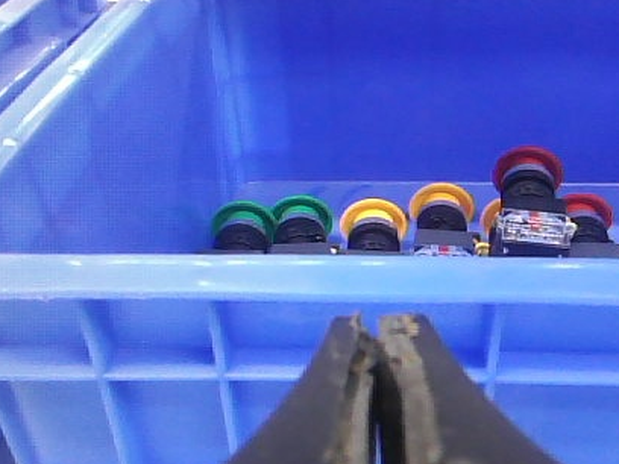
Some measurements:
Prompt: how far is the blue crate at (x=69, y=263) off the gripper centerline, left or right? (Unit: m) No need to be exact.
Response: 0.07 meters to the left

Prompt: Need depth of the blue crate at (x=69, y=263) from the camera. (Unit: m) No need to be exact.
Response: About 0.17 meters

